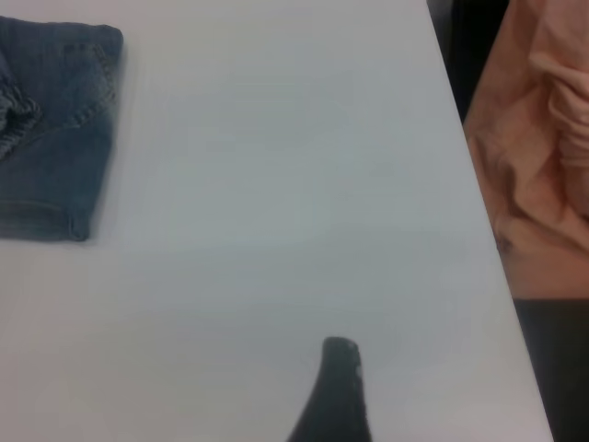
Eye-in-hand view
Input: For the point at (392,406) and the point at (256,47), which is farther from the camera?
Output: The point at (256,47), by depth.
Input: quick q: the point at (153,405) farther from cam than the pants @ (55,138)?
Output: no
Input: The pants @ (55,138) to the point at (290,331), how far (cm)?
Output: Around 27.8 cm.
Input: How far is the point at (256,47) located from the point at (484,212) (cm)?
Output: Looks like 30.4 cm.
Input: What is the distance between the camera and the point at (368,110) (cm)?
Output: 56.7 cm, roughly.
Input: Distance of the point at (290,331) from the lens (cm)?
Output: 44.0 cm, roughly.
Input: please estimate depth for the point at (386,294)
(in cm)
Output: About 45.7 cm.
